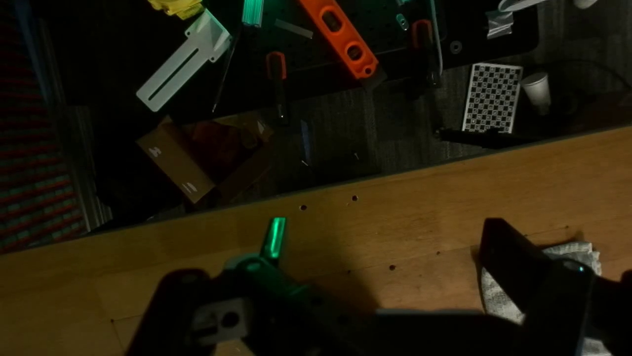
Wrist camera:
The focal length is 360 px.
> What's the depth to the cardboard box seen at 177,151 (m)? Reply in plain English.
1.152 m from the camera.
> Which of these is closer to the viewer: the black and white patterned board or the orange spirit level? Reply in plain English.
The orange spirit level is the nearer one.
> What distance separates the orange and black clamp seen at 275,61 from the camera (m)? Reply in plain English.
0.623 m or so.
